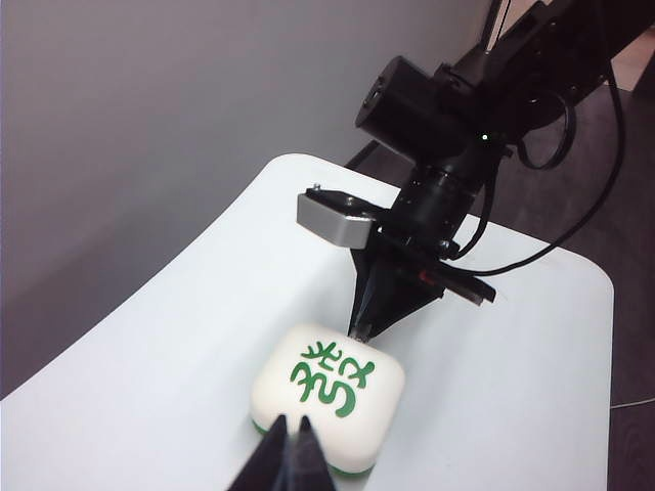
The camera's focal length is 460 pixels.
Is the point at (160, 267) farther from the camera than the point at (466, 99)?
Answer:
yes
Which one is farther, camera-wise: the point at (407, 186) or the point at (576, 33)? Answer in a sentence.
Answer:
The point at (407, 186) is more distant.
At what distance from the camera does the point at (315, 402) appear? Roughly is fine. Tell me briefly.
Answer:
Somewhere near 32 cm.
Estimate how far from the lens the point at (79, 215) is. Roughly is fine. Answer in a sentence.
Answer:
I'd estimate 81 cm.
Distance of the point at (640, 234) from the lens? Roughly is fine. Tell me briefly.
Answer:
About 182 cm from the camera.
